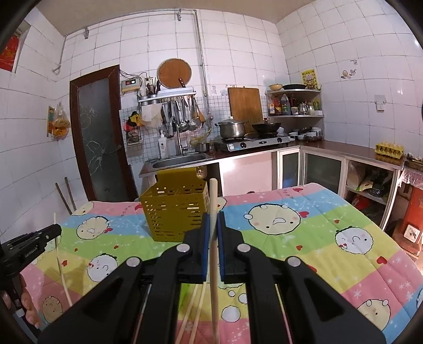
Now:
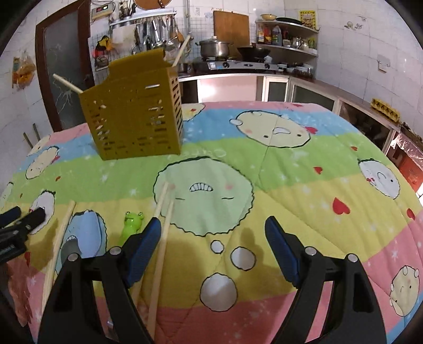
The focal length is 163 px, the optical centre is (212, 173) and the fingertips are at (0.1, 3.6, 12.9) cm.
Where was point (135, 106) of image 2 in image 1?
[181, 212]
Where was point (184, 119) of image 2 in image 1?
[212, 213]
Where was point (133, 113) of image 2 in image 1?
[180, 216]
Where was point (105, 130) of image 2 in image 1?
[159, 223]
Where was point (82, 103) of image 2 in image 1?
[142, 202]
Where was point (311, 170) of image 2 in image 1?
[294, 248]
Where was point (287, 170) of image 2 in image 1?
[277, 251]
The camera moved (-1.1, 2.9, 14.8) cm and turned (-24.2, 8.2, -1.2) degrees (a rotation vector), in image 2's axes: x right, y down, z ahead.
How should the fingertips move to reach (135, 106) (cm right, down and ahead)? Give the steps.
Same point in image 1: (181, 212)
Lens distortion: too large to triangulate
Depth ≈ 19.3 cm
Right of the camera ≈ -10.6 cm
Down from the camera ≈ -9.2 cm
From the fingertips = (right, down, depth) − fingertips = (-10.6, -9.2, 19.3) − (0.1, 3.6, 12.9) = (-10.7, -12.8, 6.4) cm
If I closed now, would that point be between the fingertips? no
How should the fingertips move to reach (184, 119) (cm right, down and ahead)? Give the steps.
Same point in image 1: (212, 213)
Lens distortion: too large to triangulate
Depth ≈ 33.0 cm
Right of the camera ≈ -5.9 cm
Down from the camera ≈ -11.5 cm
From the fingertips = (right, down, depth) − fingertips = (-5.9, -11.5, 33.0) − (0.1, 3.6, 12.9) = (-6.0, -15.1, 20.1) cm
If I closed now, would that point be between the fingertips? no
